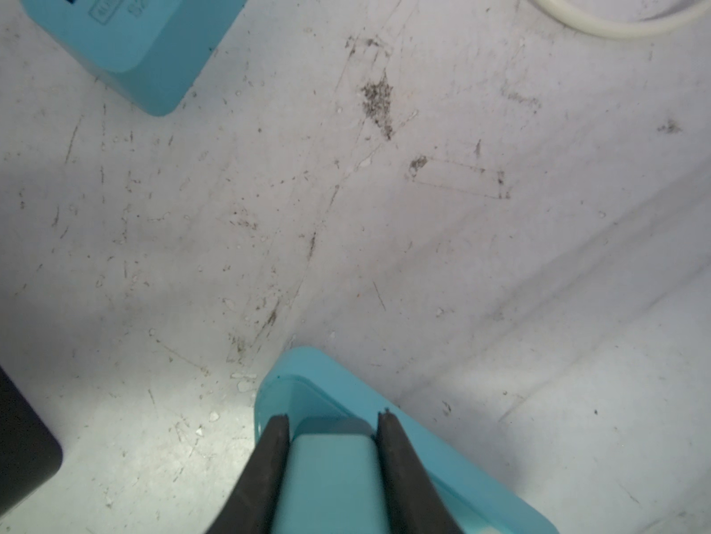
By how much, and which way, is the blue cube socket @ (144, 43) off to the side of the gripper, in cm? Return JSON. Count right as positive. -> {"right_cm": -6.6}
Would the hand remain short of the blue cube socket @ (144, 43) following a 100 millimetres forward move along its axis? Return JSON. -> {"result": false}
